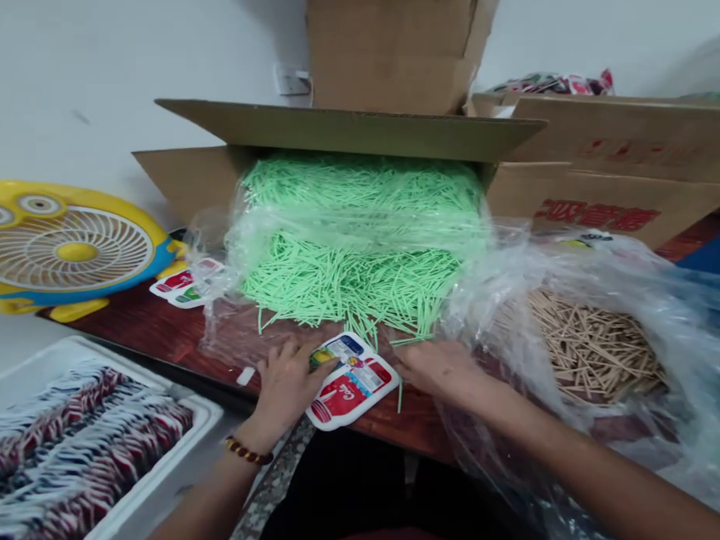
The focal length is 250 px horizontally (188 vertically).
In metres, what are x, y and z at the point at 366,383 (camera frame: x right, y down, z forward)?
(0.010, 0.216, 0.358)

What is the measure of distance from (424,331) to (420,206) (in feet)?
1.089

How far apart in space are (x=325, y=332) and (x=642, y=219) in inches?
31.22

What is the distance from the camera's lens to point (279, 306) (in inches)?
17.96

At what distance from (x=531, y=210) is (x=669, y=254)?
61.3 cm

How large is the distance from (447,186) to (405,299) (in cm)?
33.6

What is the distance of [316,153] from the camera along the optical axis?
54.6 cm

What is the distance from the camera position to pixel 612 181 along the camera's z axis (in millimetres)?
495

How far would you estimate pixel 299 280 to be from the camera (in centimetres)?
47.9

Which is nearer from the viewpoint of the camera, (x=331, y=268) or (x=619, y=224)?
(x=331, y=268)

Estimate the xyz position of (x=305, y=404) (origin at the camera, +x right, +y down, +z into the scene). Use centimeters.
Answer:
(-6.7, 22.2, 31.2)

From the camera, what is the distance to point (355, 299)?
0.472 meters

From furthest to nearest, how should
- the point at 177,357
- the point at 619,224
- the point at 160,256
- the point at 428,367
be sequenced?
the point at 619,224, the point at 160,256, the point at 177,357, the point at 428,367

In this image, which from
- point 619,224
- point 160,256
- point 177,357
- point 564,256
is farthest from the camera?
point 619,224

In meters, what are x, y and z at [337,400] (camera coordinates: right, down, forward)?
(-0.030, 0.238, 0.342)

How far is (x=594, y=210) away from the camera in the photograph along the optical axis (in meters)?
0.541

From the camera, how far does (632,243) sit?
509mm

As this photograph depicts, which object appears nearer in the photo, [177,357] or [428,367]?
[428,367]

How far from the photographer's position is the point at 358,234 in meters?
0.487

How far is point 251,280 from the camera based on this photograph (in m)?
0.499

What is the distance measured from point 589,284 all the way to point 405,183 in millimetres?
436

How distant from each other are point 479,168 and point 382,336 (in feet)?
1.659
